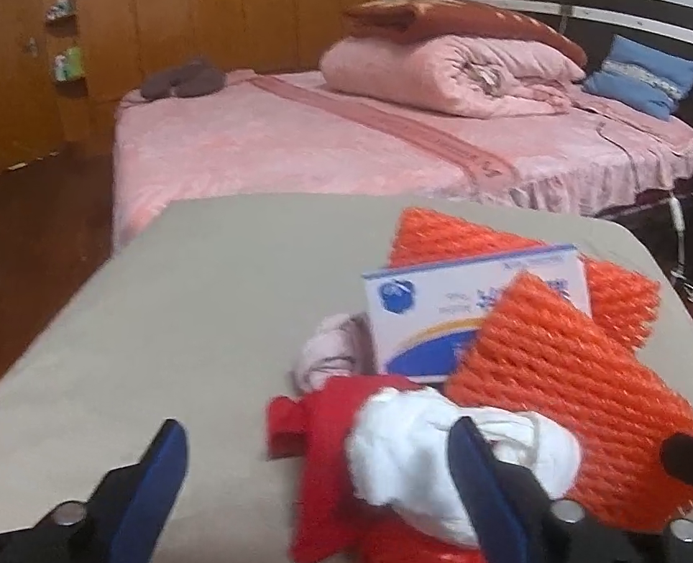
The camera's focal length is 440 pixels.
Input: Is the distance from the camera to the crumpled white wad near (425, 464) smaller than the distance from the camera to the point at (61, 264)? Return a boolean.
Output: true
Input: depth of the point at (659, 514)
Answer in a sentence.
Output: The z-distance from the camera to the point at (659, 514) is 127 mm.
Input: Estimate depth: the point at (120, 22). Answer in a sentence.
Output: The point at (120, 22) appears at a camera distance of 2310 mm.
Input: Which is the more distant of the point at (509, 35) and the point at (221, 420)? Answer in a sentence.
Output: Between the point at (221, 420) and the point at (509, 35), the one that lies farther from the camera is the point at (509, 35).
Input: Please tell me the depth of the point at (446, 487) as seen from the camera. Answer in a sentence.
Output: The point at (446, 487) lies at roughly 130 mm from the camera.
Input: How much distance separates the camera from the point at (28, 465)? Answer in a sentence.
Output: The estimated depth of the point at (28, 465) from the camera is 196 mm.
